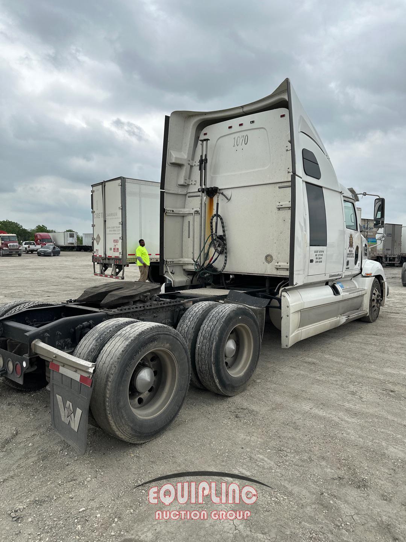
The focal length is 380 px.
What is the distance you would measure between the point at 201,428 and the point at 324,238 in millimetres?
3777

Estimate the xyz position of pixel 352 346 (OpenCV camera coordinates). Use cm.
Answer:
(250, 126, 627)

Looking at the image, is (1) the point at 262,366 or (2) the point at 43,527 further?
(1) the point at 262,366

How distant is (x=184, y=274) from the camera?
6562 millimetres

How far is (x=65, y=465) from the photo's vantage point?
113 inches

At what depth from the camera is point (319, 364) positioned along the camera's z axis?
5.32 m

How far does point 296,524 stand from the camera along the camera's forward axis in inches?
89.3

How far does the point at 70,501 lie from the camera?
2.46 meters

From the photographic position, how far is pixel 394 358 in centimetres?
562

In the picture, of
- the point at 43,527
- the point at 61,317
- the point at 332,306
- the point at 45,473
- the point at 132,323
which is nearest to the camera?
the point at 43,527

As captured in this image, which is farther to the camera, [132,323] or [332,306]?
[332,306]

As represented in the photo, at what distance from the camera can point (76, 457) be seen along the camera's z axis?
297 centimetres

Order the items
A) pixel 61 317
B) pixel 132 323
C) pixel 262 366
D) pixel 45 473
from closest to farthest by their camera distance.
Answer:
pixel 45 473 < pixel 132 323 < pixel 61 317 < pixel 262 366

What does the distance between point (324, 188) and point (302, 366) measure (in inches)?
111

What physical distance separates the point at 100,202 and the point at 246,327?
409 inches

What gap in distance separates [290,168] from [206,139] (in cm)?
163

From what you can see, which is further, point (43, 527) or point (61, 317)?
point (61, 317)

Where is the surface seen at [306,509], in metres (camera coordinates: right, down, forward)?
(0.66, 1.52, 2.40)

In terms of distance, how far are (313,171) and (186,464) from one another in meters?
4.40

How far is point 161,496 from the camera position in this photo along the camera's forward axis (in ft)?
8.25

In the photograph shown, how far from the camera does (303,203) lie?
209 inches

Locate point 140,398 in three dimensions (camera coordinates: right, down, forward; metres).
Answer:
(-0.55, 1.13, 3.33)

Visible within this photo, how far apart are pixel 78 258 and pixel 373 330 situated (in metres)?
35.7
